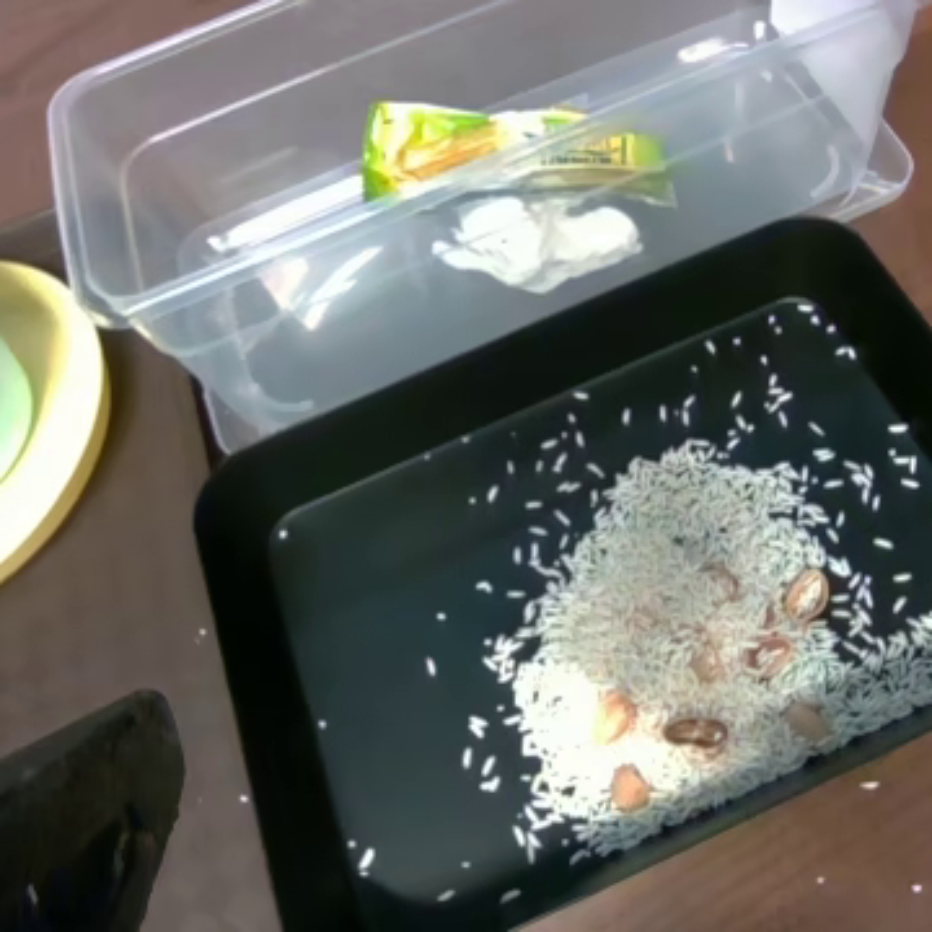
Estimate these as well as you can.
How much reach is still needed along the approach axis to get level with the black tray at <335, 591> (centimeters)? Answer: around 19.8 cm
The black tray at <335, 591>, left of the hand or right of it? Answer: left
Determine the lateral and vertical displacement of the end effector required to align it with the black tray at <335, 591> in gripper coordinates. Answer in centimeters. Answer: 9.5 cm left; 10.6 cm down
